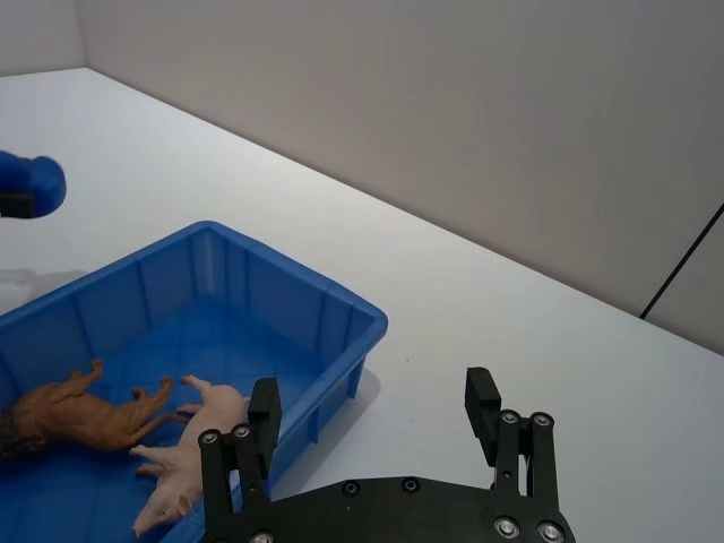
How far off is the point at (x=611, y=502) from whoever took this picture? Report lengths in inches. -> 11.8 in.
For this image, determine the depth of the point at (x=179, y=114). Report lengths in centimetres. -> I'd estimate 70.4 cm.
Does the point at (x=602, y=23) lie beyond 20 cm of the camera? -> Yes.
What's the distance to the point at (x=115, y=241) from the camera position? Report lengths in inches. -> Roughly 17.3 in from the viewpoint.
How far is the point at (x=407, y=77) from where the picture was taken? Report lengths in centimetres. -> Approximately 50.3 cm.
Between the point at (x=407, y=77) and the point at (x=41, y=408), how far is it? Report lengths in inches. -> About 18.0 in, straight-line.
